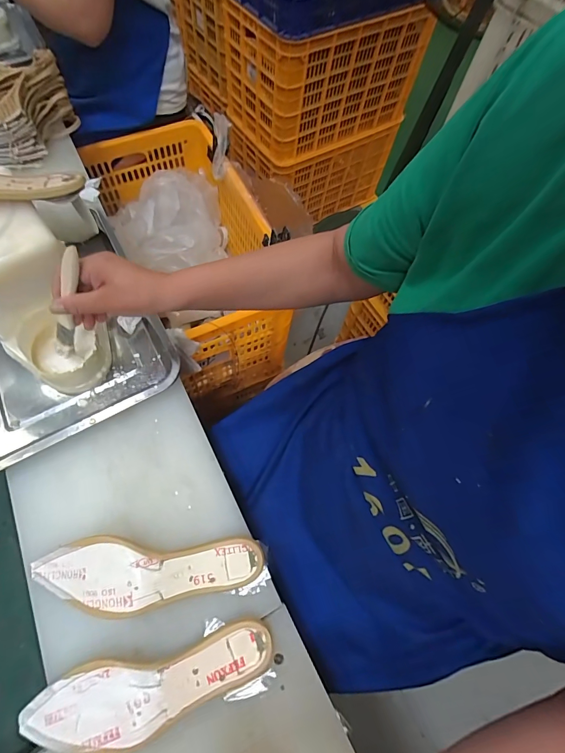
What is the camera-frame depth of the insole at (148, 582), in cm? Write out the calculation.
Opposite edges: (30, 572), (261, 575)
True size across the view ≈ 24.6 cm
Size in the image = sqrt((261 - 30)^2 + (575 - 572)^2) = 231 px
Focal length ≈ 370 px
Depth = focal length * true size / size in the image = 370 * 24.6 / 231 = 39.4 cm
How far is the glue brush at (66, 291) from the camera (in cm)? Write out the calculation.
Opposite edges: (70, 245), (65, 353)
True size across the view ≈ 12.3 cm
Size in the image = sqrt((70 - 65)^2 + (353 - 245)^2) = 108 px
Depth = focal length * true size / size in the image = 370 * 12.3 / 108 = 42.1 cm
